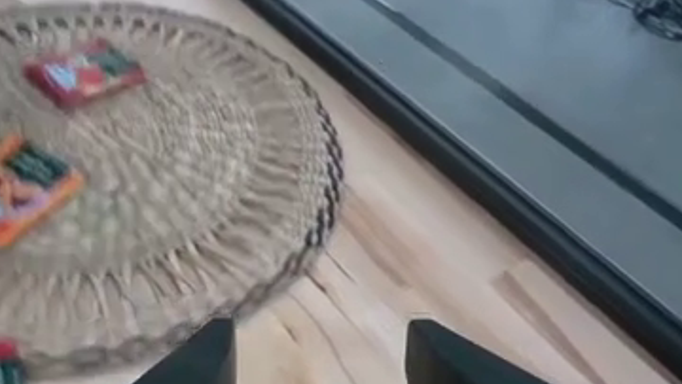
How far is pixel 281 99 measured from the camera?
1.629 feet

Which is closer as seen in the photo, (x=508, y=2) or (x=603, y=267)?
(x=603, y=267)

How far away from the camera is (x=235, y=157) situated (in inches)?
17.24

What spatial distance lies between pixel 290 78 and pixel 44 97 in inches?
7.73

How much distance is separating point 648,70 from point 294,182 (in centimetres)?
246.7

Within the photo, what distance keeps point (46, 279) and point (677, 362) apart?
37.4 centimetres

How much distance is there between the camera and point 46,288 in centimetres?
33.3

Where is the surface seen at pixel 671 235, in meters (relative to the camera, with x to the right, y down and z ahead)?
(0.930, 0.128, 1.868)

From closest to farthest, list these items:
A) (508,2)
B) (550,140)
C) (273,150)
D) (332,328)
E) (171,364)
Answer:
1. (171,364)
2. (332,328)
3. (273,150)
4. (550,140)
5. (508,2)

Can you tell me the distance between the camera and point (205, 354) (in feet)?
0.28

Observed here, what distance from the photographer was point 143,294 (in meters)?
0.34

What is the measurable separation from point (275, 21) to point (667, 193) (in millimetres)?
1773

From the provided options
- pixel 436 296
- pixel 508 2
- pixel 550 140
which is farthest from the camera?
pixel 508 2

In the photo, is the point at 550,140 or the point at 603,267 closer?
the point at 603,267

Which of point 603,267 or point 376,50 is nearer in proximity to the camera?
point 603,267

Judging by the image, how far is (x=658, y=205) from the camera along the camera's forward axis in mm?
1948

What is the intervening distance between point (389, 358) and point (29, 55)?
368 millimetres

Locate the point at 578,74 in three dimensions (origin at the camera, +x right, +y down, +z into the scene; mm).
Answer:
(870, -431, 2441)

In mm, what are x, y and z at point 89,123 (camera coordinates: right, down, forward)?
(-183, -50, 433)

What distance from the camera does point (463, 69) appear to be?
7.579 ft

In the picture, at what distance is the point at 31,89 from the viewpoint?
44.8 cm

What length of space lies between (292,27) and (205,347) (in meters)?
0.51

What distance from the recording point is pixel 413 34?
7.968 feet
